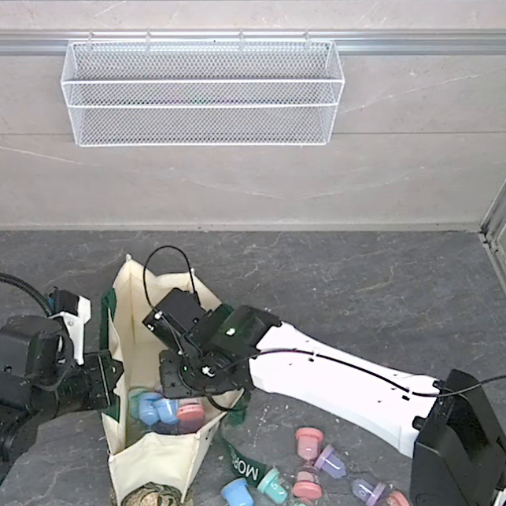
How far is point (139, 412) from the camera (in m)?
0.900
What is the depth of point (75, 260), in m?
1.184
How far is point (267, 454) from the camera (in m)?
0.910
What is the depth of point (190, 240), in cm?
122.3
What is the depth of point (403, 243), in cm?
122.2
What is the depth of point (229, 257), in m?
1.189
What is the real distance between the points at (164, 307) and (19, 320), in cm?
16.2
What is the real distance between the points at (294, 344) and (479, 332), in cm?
64.6
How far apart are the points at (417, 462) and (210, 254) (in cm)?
74.2
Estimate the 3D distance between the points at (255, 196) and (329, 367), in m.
0.697
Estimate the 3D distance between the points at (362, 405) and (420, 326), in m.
0.605
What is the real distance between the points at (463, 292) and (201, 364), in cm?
72.5
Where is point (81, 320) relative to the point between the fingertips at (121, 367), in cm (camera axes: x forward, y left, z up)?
-7.7, 4.0, 6.9
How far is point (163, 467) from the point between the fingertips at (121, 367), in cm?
14.3
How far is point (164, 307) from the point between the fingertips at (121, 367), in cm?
16.1
